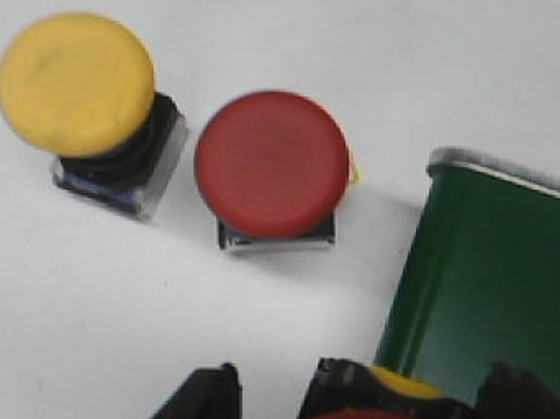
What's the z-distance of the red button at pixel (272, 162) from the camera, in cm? 19.9 cm.
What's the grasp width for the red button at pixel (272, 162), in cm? 3.8 cm.
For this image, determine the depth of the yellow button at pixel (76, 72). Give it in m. 0.202 m.
